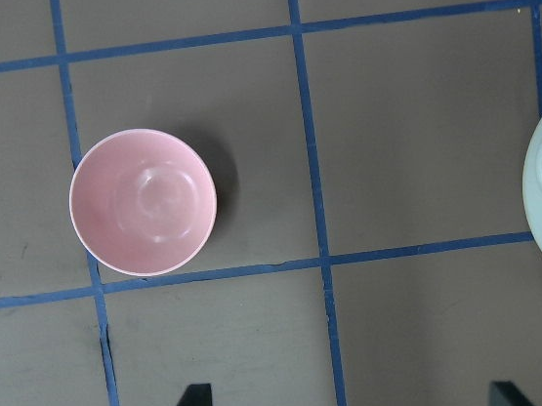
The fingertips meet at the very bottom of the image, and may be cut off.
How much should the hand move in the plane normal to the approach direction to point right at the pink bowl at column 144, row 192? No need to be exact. Go 0.18 metres to the left and 0.06 metres up.
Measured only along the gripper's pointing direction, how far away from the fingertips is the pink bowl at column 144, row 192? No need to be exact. Approx. 0.31 metres.
